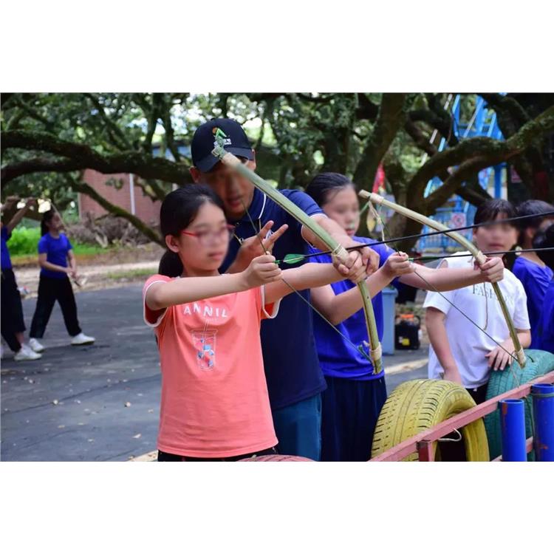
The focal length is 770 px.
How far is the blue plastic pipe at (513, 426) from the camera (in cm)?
229.5
